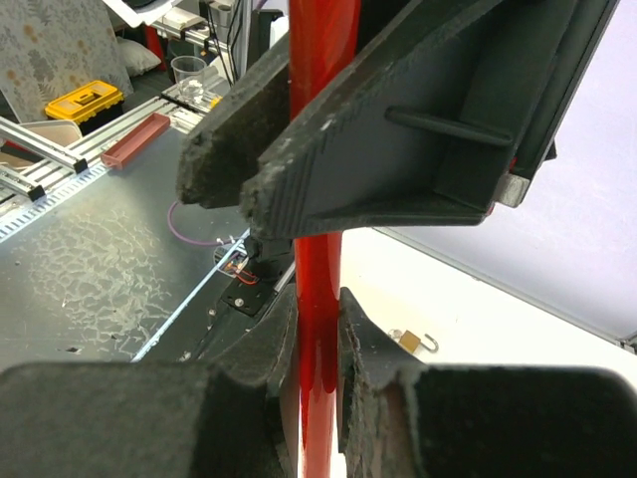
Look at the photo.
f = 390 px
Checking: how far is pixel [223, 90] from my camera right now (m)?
1.137

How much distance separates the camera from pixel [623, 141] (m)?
0.623

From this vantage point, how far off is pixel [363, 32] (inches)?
3.5

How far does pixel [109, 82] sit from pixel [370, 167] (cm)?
266.5

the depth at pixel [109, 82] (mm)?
2250

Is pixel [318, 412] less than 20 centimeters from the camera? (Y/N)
Y

